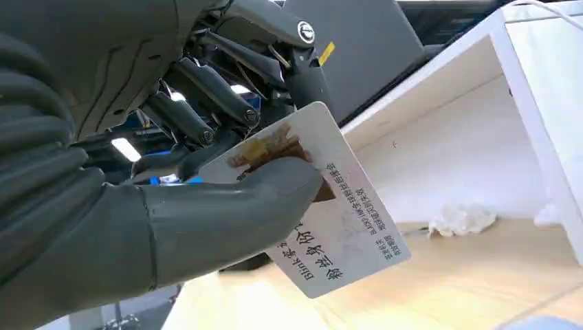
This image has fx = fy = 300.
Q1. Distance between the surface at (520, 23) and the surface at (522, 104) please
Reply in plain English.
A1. The distance is about 3.1 inches.

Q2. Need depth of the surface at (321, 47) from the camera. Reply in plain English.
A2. Close to 20.1 inches.

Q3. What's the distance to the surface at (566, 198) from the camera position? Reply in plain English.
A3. Approximately 9.7 inches.

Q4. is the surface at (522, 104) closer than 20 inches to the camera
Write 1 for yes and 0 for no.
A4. 1

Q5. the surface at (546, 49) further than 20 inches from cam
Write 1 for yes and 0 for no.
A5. 0

